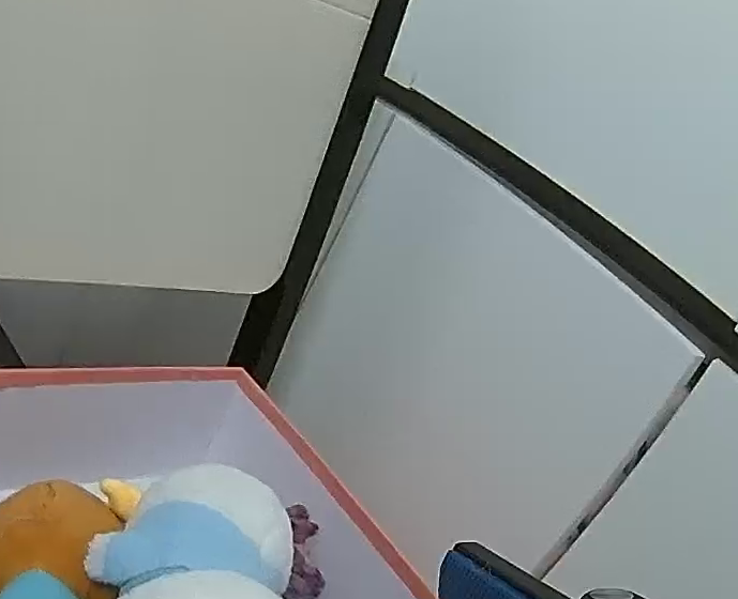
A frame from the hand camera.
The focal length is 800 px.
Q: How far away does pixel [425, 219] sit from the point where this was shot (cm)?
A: Close to 69.2 cm.
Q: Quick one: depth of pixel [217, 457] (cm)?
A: Approximately 65.5 cm.
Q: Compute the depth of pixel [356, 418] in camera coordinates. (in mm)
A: It's about 731 mm away.
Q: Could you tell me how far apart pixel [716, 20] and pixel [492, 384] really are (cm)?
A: My estimate is 32.7 cm.
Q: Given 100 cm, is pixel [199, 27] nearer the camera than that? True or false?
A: True.
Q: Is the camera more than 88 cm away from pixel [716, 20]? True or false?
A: False.
